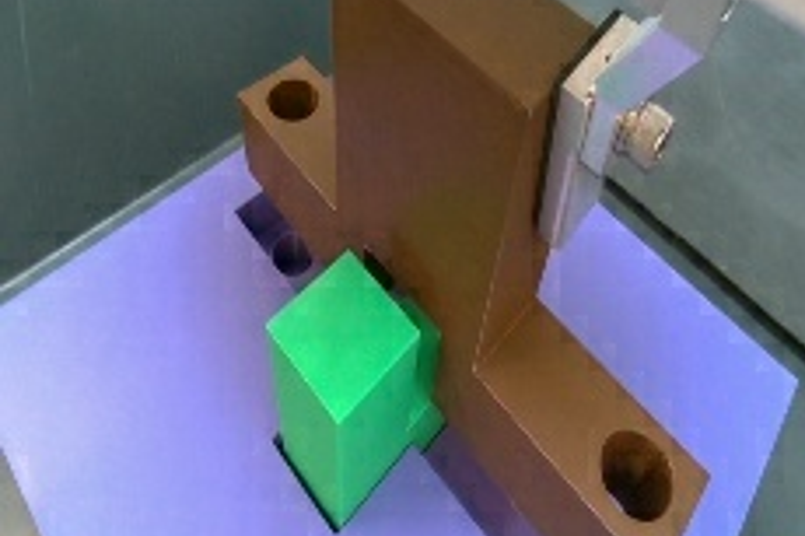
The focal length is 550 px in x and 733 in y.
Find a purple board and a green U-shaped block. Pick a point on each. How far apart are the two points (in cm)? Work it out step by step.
Purple board: pixel (138, 422), depth ≈ 18.2 cm
Green U-shaped block: pixel (351, 366), depth ≈ 14.4 cm
Gap in the image plane ≈ 8.1 cm
Depth gap = 18.2 − 14.4 = 3.8 cm
Distance = √(gap in the image plane² + depth gap²) = √(8.1² + 3.8²) = 8.9 cm
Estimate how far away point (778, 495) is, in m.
0.260
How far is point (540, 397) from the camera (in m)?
0.154
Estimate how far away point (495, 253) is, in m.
0.128
